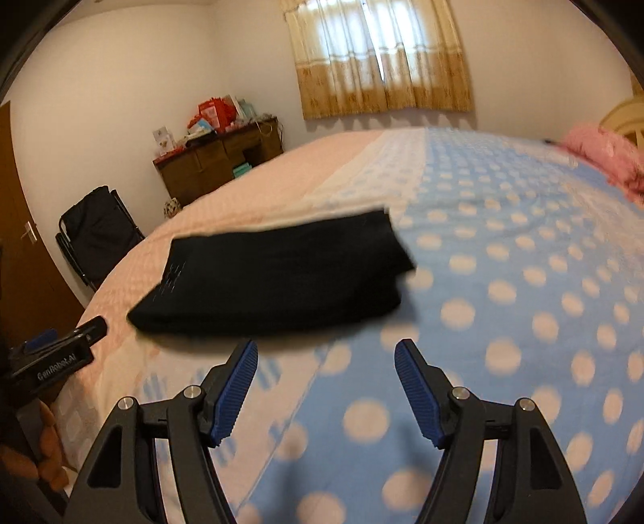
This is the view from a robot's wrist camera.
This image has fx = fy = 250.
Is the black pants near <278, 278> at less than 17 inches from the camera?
yes

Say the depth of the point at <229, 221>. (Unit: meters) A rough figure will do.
Close to 0.41 meters.

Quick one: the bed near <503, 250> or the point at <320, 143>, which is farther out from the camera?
I think the point at <320, 143>.

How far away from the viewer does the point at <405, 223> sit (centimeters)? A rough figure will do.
It's about 31 centimeters away.

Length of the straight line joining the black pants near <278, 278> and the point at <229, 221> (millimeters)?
Just about 256 millimeters.

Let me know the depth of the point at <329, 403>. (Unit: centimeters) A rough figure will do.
It's 15 centimeters away.

